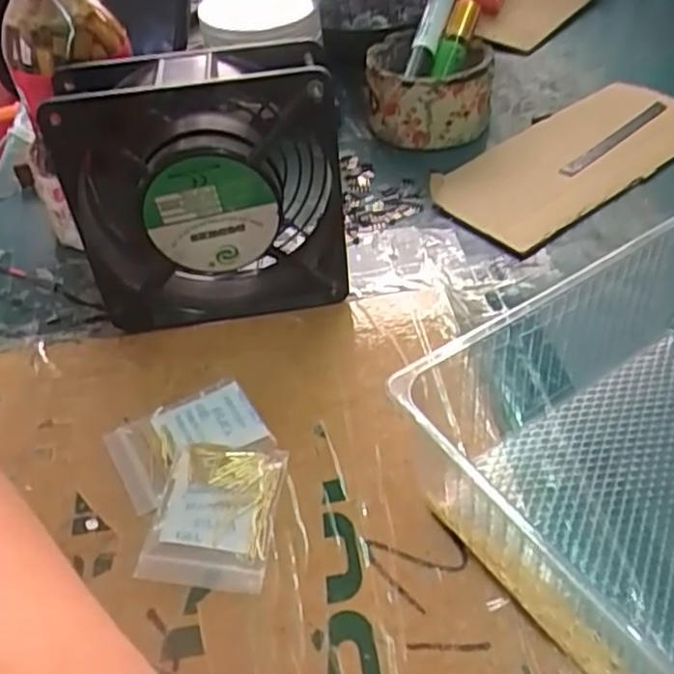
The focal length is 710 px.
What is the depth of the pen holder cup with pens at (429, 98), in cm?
47.0
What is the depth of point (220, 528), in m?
0.271
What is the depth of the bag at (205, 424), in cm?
30.2
